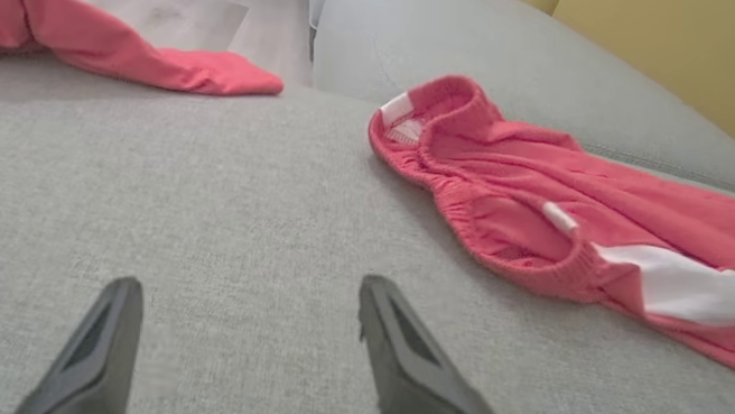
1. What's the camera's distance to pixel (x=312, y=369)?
The range from the camera to pixel (x=312, y=369) is 19.2 centimetres.
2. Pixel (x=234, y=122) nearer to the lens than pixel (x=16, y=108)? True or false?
false
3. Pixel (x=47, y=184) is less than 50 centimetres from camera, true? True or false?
true
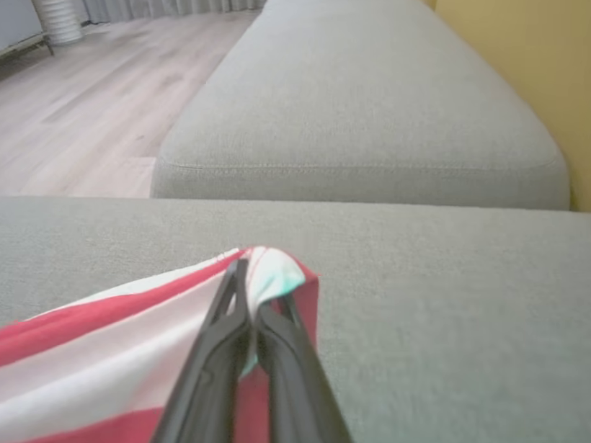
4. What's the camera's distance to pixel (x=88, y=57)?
The range from the camera to pixel (x=88, y=57) is 234.2 centimetres.
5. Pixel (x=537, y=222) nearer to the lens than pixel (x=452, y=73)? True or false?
true
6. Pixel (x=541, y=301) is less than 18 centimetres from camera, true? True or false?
false
